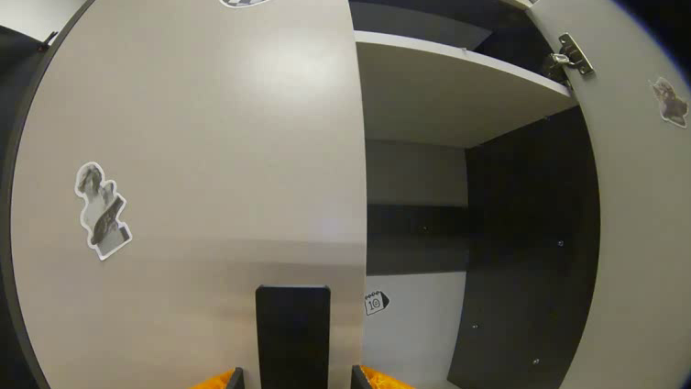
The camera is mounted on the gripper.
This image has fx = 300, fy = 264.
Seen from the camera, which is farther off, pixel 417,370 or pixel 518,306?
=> The more distant is pixel 417,370.
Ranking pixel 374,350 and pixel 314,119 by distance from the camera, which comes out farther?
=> Pixel 374,350 is more distant.
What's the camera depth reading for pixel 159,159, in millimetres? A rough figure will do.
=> About 133 millimetres.
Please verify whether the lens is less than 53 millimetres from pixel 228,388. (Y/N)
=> N
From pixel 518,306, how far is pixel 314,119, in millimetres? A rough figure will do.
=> About 315 millimetres apart.
